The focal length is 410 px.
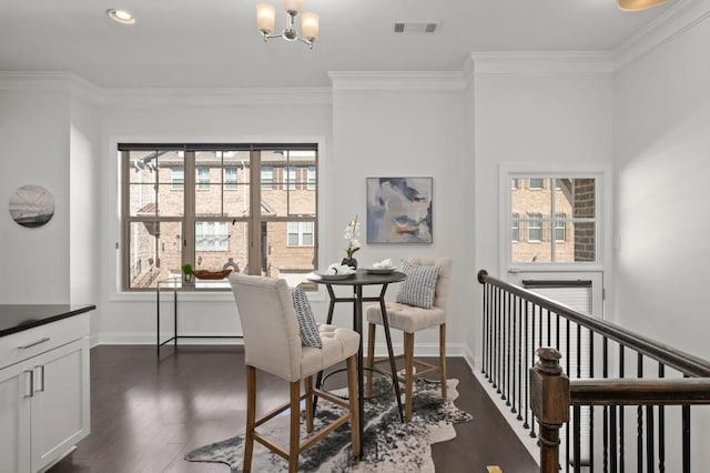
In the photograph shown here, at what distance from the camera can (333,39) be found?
358cm

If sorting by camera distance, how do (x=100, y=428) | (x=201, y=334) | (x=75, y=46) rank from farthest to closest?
(x=201, y=334) → (x=75, y=46) → (x=100, y=428)

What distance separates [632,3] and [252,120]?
147 inches

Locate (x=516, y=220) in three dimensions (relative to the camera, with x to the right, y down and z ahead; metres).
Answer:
(1.54, -0.15, 3.94)

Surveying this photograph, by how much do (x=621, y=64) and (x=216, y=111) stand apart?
13.6 feet

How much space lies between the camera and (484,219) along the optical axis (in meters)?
3.93

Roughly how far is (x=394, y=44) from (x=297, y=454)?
3.30m

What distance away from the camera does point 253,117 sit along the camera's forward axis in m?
4.79

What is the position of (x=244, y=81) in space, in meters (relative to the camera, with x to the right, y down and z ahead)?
(-1.21, -1.70, 4.54)

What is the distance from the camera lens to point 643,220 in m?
3.49

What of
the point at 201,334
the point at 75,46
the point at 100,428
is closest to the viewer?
the point at 100,428

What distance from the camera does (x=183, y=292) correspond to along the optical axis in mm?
4820

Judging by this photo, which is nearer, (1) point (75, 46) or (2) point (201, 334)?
(1) point (75, 46)

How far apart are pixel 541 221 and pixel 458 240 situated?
2.74 ft

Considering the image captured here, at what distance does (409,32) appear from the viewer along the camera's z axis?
3469 mm

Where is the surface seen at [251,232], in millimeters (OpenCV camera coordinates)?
(-1236, -46, 4930)

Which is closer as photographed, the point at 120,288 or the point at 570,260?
the point at 570,260

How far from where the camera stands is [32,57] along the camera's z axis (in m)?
3.94

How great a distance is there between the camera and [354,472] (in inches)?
88.0

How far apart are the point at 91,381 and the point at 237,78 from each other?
10.7ft

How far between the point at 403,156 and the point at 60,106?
12.0 ft

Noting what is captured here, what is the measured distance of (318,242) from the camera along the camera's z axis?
189 inches

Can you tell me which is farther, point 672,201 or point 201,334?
point 201,334
